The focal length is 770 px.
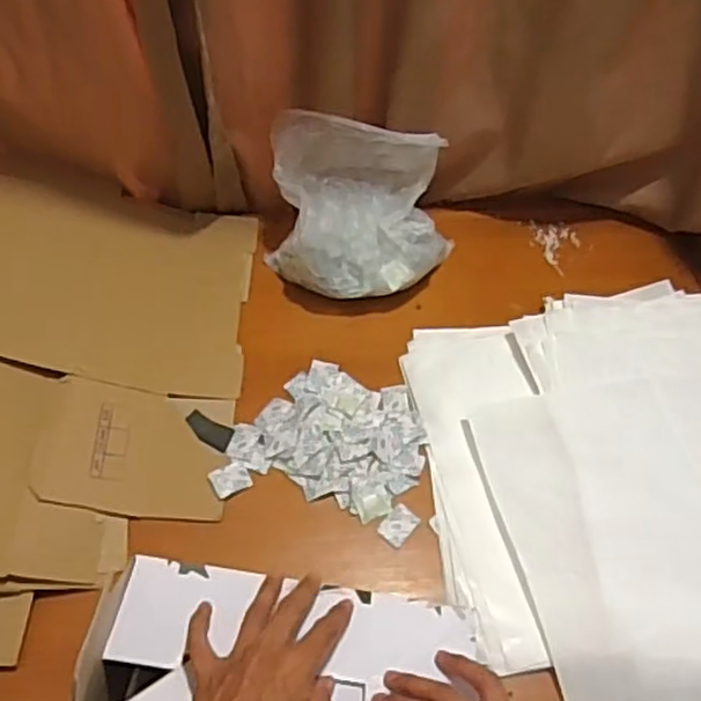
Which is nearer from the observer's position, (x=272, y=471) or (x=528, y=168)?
(x=272, y=471)

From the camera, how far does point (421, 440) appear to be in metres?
0.814

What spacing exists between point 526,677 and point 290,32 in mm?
669

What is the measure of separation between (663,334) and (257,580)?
53.0cm

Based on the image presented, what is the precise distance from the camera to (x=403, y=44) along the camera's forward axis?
30.89 inches

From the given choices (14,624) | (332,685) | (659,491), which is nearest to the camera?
(332,685)

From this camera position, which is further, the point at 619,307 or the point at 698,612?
the point at 619,307

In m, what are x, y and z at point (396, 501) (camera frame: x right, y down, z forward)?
(0.046, 0.153, 0.783)

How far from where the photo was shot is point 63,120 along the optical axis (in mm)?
842

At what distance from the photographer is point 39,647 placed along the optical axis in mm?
701

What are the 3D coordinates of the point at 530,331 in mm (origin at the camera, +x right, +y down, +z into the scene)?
(204, -22, 868)

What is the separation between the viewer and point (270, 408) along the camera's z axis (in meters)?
0.832

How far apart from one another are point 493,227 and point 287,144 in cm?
30.6

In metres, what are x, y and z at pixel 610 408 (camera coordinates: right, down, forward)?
(0.279, 0.062, 0.824)

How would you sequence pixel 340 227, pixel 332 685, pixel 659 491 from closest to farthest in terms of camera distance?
1. pixel 332 685
2. pixel 659 491
3. pixel 340 227

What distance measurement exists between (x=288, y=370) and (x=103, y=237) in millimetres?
283

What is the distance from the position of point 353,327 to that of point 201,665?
453mm

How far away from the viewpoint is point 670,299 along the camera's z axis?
908 millimetres

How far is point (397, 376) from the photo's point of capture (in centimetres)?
87.0

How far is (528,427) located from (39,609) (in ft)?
1.664

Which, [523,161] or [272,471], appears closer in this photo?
[272,471]

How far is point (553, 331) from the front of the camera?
34.16 inches

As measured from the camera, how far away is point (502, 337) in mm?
873
